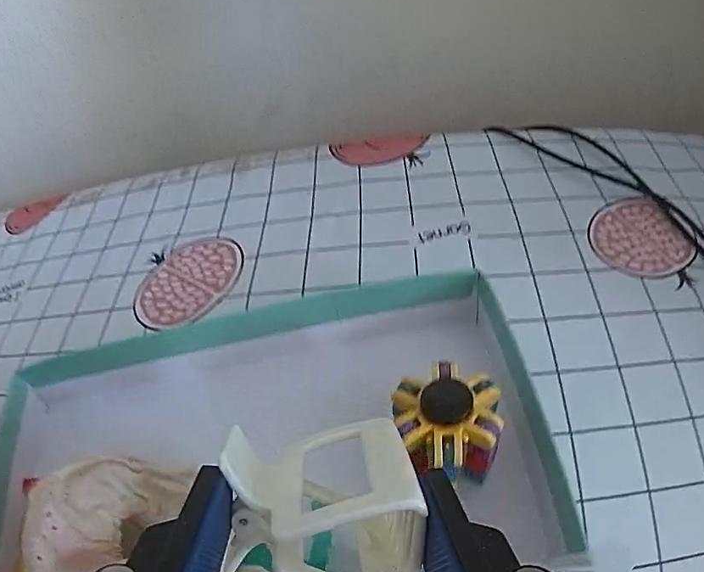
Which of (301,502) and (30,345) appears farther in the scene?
(30,345)

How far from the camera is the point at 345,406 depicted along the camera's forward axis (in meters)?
0.208

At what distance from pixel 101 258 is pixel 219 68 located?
0.173m

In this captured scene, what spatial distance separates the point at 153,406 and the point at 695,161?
0.360m

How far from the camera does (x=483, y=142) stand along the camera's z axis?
1.083 ft

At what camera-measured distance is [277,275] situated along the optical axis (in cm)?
27.8

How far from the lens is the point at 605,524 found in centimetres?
15.9

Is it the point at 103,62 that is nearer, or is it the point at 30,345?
the point at 30,345

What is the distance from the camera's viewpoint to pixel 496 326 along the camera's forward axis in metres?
0.200

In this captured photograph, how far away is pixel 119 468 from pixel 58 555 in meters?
0.038

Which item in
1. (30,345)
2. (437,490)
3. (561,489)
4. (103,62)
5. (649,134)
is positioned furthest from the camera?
(103,62)

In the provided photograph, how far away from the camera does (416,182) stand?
1.017 feet

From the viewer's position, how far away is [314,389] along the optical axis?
0.707 feet

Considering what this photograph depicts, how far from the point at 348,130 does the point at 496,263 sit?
0.662 feet

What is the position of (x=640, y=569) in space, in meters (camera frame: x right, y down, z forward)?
(0.105, 0.095, 0.144)

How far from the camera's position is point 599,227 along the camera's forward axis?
0.858ft

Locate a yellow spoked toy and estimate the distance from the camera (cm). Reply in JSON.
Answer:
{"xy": [448, 423], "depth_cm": 15.4}

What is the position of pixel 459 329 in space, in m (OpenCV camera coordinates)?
(0.047, 0.019, 0.225)
